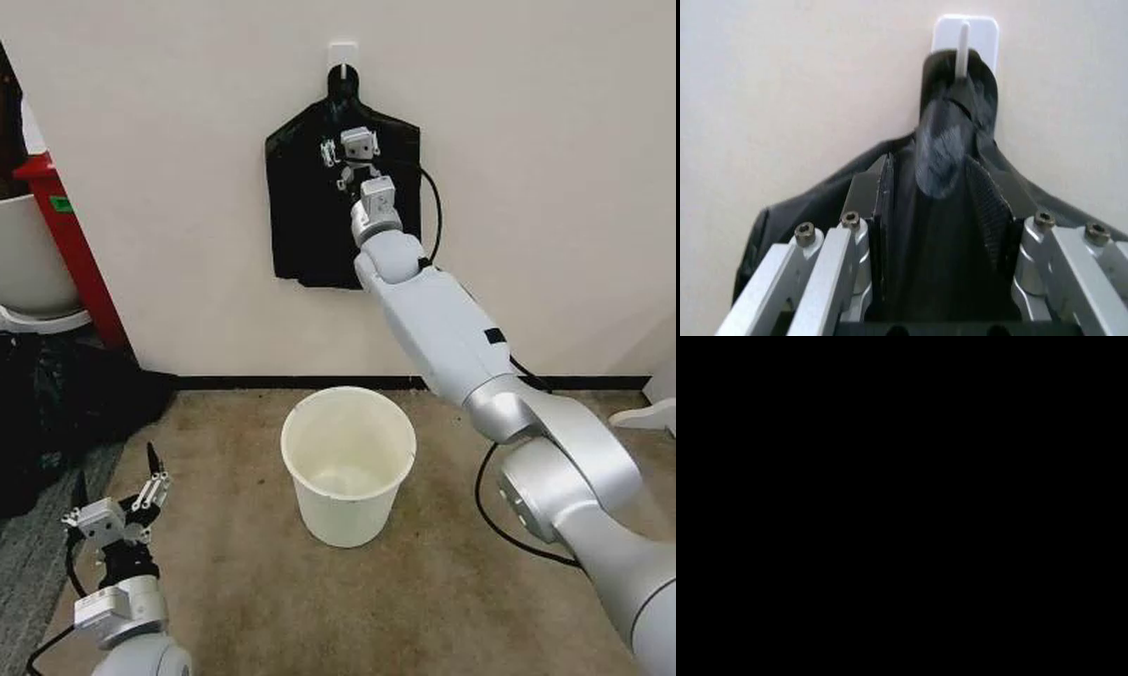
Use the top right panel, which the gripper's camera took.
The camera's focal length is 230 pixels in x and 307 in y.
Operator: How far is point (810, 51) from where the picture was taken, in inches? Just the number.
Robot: 8.6
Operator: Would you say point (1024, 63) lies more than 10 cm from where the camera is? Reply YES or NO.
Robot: YES
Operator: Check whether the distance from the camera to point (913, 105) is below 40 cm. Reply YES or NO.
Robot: YES
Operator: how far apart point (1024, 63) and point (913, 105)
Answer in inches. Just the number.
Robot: 3.5
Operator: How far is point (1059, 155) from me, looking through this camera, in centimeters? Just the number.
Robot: 16.4
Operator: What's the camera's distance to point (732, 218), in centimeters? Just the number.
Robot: 22.1
